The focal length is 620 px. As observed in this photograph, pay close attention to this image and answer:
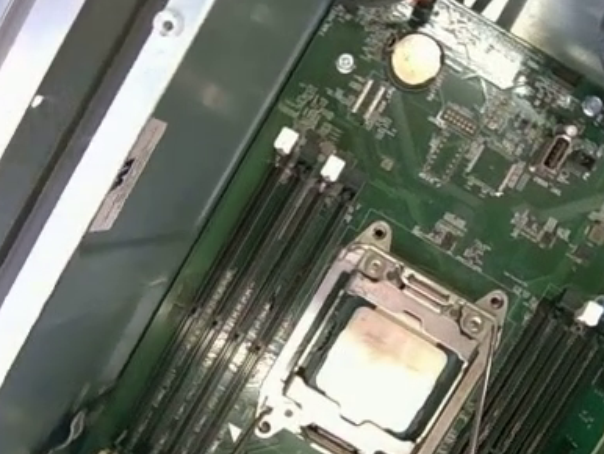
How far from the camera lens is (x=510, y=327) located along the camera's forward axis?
0.835ft

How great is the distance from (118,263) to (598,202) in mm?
190

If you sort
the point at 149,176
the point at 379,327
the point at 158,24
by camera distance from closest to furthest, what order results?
the point at 158,24 → the point at 149,176 → the point at 379,327

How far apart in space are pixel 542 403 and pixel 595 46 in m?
0.154

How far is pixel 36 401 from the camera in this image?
0.623 feet

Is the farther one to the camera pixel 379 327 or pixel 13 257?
pixel 379 327

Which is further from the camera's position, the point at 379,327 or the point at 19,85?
the point at 379,327

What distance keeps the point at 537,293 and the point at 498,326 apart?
0.071ft

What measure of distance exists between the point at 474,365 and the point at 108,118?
195 millimetres

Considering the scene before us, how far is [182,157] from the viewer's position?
7.29 inches

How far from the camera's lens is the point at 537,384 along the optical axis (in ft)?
0.822

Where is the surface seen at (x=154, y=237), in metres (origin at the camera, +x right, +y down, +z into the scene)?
(-0.048, 0.003, 0.203)

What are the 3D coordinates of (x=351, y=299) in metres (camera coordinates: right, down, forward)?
(0.020, 0.030, 0.254)

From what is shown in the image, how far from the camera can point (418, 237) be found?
0.256 metres

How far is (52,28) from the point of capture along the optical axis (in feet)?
0.368

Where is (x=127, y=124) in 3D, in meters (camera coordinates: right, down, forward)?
(-0.030, -0.018, 0.109)

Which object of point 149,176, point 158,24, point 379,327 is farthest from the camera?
point 379,327

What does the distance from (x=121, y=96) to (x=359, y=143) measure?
157 mm

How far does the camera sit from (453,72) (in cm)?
25.3

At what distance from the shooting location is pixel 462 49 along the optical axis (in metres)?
0.253

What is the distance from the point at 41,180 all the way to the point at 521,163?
0.650 feet

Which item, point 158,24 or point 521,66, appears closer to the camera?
point 158,24

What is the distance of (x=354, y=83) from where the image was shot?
0.838 ft
